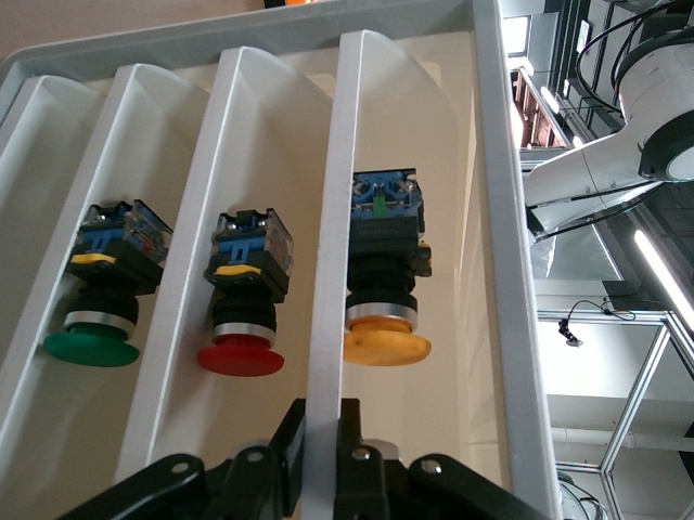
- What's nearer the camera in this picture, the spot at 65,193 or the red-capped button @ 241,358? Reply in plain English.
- From the camera's viewpoint, the closer of the spot at 65,193 and the red-capped button @ 241,358 is the red-capped button @ 241,358.
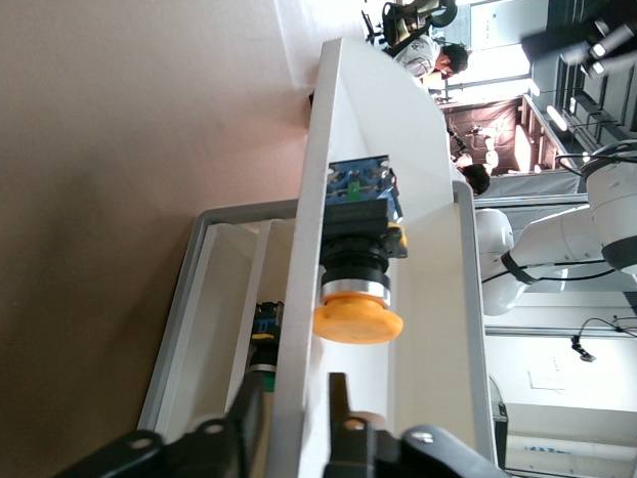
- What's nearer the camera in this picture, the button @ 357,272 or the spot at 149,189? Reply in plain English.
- From the camera's viewpoint, the closer of the button @ 357,272 and the spot at 149,189 is the button @ 357,272.
